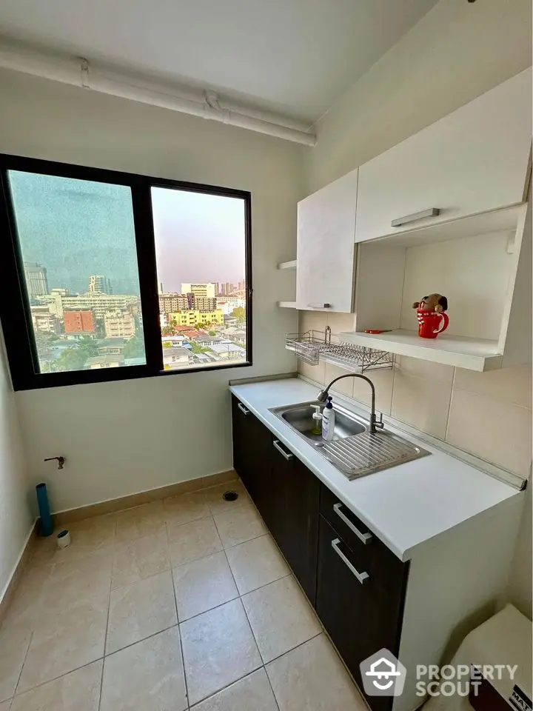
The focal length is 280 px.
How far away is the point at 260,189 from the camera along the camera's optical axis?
209cm

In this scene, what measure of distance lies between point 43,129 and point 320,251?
1.66 meters

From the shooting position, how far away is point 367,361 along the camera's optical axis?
153 centimetres

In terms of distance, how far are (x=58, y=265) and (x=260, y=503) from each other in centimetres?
197

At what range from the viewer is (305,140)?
6.49 feet

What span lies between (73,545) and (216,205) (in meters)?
2.47

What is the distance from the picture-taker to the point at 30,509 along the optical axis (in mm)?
1853

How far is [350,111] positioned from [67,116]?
5.36 feet

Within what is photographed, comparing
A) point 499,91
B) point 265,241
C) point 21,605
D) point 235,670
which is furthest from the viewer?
point 265,241

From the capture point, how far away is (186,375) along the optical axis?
83.0 inches

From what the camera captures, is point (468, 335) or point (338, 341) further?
point (338, 341)

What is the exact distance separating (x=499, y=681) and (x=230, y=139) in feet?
9.62

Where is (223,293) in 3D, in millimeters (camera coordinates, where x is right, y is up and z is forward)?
(-326, 466, 2129)

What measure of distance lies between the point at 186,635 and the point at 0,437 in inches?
54.6

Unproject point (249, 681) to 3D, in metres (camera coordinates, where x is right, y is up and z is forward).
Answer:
(-0.07, -1.33, 1.16)

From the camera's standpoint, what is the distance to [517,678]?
918 millimetres

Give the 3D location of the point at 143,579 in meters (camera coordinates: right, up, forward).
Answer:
(-0.69, -1.26, 1.59)

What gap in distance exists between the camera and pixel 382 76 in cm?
150

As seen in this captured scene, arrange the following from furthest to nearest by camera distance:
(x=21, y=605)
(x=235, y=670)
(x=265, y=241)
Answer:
(x=265, y=241)
(x=21, y=605)
(x=235, y=670)

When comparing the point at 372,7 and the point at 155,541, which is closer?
the point at 372,7

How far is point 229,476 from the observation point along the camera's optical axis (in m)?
2.41

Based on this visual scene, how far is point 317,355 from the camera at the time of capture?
6.11 feet

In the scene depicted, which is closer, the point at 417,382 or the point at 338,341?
the point at 417,382
